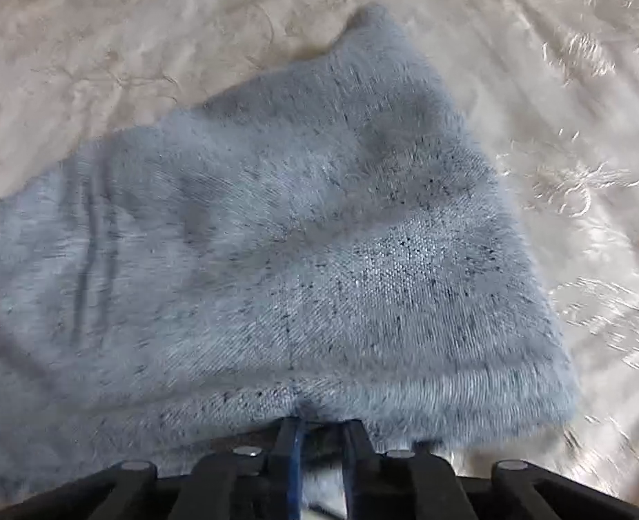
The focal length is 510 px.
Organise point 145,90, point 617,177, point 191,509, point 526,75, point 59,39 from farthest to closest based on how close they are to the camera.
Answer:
point 59,39, point 145,90, point 526,75, point 617,177, point 191,509

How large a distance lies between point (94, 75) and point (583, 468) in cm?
46.4

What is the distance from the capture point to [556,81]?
288 millimetres

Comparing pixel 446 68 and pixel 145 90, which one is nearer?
pixel 446 68

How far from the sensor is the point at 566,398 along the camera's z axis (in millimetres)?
144

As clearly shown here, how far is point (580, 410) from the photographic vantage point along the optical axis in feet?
0.568

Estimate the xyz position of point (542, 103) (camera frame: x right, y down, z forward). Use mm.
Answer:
(131, -95, 278)

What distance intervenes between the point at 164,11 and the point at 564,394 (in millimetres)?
484

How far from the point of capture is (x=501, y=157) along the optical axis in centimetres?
25.8

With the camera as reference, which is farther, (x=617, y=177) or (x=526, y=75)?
(x=526, y=75)

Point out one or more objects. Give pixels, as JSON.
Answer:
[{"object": "pants", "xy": [255, 259]}]

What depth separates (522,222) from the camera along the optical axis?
23.0cm

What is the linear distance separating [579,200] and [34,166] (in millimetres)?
381

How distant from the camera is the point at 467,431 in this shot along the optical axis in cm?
14.5

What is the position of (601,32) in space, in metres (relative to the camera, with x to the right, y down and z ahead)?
(0.208, -0.174, 0.317)

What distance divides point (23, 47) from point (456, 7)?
485 mm

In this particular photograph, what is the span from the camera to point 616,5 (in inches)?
13.12

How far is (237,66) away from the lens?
1.213 ft
